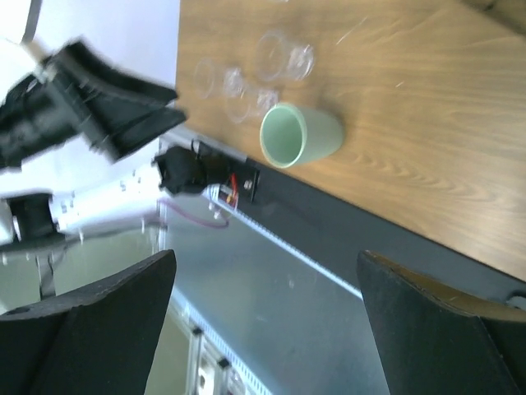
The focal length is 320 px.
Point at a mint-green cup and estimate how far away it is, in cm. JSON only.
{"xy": [291, 146], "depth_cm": 44.8}
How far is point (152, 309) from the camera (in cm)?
11.7
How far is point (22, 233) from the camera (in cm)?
51.4
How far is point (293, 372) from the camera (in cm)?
62.3
